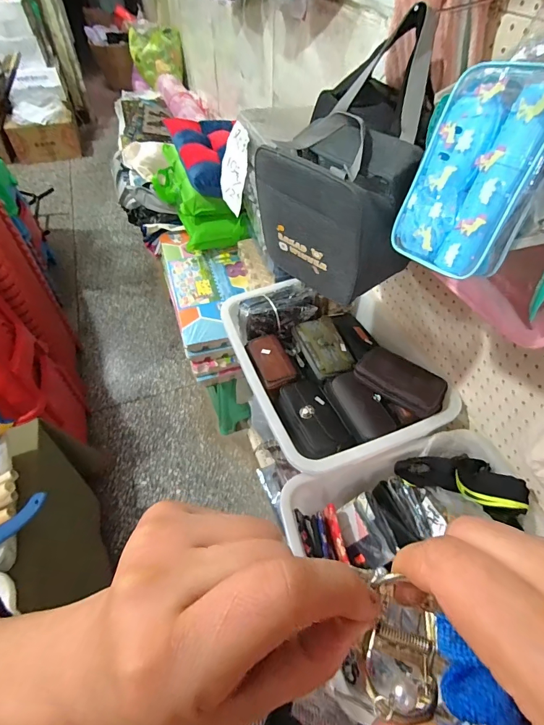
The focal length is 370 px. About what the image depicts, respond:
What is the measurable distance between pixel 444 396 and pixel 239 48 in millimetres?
1775

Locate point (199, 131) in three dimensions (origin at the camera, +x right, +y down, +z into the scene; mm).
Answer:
(-267, -859, 1355)

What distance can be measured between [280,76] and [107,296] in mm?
1449

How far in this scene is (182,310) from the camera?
44.87 inches

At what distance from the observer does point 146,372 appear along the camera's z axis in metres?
1.761

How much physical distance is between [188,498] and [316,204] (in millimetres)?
1172

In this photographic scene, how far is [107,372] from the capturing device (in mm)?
1766

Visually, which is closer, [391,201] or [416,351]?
[391,201]

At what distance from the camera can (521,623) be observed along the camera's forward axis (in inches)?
3.68

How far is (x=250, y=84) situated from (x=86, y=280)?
1.413 metres

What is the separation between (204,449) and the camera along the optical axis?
4.920 feet

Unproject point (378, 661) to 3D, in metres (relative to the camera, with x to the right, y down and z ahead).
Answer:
(0.038, 0.106, 0.130)

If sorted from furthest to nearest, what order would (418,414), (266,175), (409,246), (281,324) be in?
(281,324) > (418,414) > (266,175) > (409,246)

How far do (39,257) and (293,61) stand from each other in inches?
61.00

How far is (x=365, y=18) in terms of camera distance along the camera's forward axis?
909mm

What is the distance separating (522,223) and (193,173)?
994mm

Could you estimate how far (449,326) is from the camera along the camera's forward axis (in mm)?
763

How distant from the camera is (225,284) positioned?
1.207 m

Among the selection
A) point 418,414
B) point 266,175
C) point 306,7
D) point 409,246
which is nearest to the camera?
point 409,246

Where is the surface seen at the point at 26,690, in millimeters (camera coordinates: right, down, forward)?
(-100, 134, 149)

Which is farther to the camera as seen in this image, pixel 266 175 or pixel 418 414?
pixel 418 414

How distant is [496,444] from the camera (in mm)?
717
